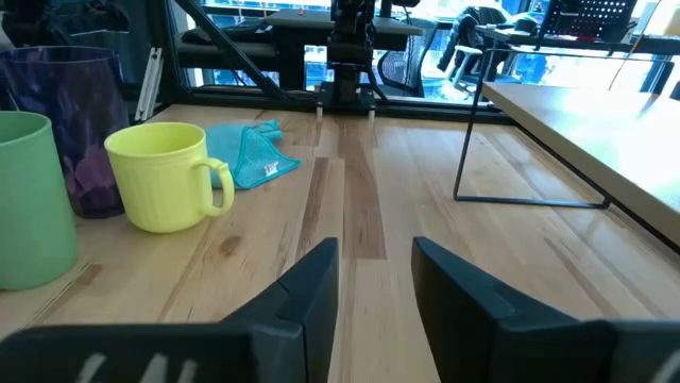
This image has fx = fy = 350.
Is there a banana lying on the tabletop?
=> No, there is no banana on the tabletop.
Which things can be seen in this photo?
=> There are cups, a folded or bunched cloth, a raised board on a thin dark frame, black gripper fingers, and office chairs in the background.
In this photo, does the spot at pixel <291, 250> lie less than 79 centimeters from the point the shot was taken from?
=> yes
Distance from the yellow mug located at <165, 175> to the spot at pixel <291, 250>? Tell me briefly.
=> Close to 13.5 centimeters.
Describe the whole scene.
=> A wooden tabletop is seen from between two black gripper fingers, with a yellow mug, a green cup, a purple translucent container and a blue-teal cloth on the left. On the right is a light wooden surface with a thin dark metal frame. Behind the table are black equipment, office chairs and bright windows.
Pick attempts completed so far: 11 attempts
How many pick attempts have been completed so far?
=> 11 attempts have been completed so far.
